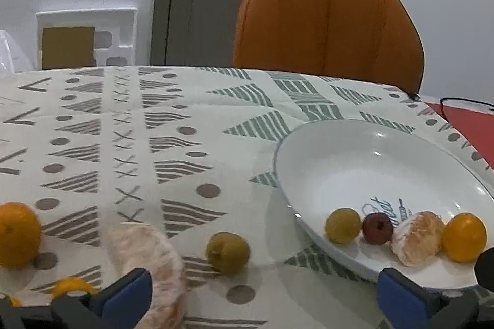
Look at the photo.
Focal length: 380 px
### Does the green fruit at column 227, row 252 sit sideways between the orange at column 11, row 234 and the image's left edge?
no

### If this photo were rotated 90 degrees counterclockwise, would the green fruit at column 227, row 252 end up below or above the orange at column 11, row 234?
above

